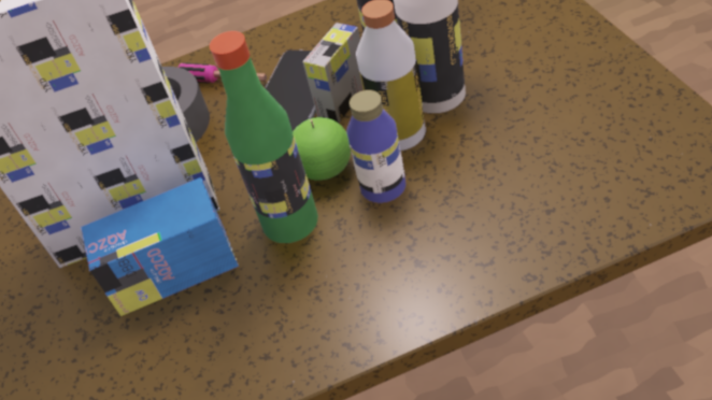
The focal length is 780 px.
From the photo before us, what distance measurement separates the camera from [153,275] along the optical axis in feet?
2.47

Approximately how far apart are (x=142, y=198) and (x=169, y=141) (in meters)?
0.08

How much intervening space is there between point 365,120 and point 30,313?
1.301 feet

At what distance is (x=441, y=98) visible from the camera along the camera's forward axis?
34.52 inches

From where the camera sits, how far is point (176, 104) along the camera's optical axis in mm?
779

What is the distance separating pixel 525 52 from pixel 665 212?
0.920 feet

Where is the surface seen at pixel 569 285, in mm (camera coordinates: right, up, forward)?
(192, -77, 716)

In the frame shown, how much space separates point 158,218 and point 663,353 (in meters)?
1.00

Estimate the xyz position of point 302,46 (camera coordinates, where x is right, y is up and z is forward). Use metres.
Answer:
(-0.069, 0.199, 1.021)

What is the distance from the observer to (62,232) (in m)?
0.80

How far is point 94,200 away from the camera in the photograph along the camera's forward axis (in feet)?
2.56

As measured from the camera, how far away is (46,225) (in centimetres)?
78.4

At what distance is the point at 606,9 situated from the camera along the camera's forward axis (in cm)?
206.3

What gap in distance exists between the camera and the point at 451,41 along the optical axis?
82.9 centimetres

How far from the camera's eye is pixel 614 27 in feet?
3.08

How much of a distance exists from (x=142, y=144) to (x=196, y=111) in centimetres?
17.1

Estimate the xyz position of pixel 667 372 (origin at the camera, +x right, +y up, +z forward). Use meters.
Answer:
(0.534, -0.297, 1.369)

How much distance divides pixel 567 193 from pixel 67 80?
0.48 m
